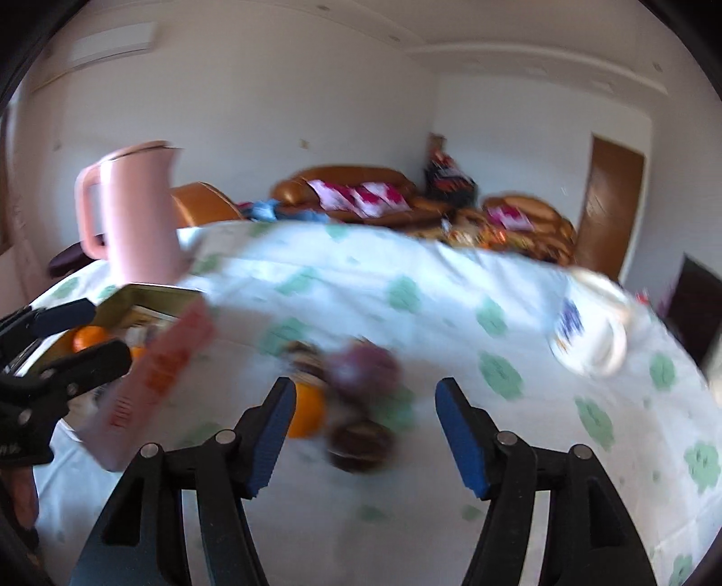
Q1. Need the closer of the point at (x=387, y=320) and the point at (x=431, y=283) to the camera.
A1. The point at (x=387, y=320).

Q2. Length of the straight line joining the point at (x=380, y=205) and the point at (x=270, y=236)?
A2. 245.3 centimetres.

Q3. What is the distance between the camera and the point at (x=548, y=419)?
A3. 19.0 centimetres.

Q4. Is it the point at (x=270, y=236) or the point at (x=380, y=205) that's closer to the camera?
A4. The point at (x=270, y=236).

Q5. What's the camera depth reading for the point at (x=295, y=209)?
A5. 216.7 centimetres.

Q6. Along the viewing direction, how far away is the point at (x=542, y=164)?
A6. 292.2 centimetres.

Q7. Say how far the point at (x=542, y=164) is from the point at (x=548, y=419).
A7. 421.1 centimetres.

